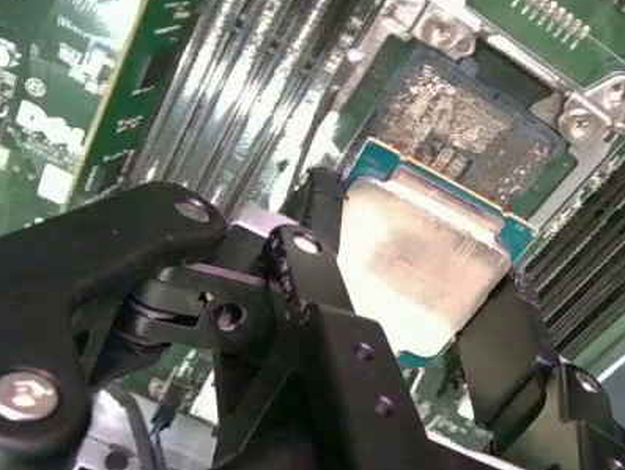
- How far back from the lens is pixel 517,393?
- about 12 cm
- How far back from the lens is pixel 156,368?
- about 24 cm
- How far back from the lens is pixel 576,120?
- about 17 cm
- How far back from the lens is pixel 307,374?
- about 8 cm
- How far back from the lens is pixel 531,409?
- about 11 cm
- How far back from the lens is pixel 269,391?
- about 9 cm
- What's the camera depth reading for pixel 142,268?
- about 9 cm
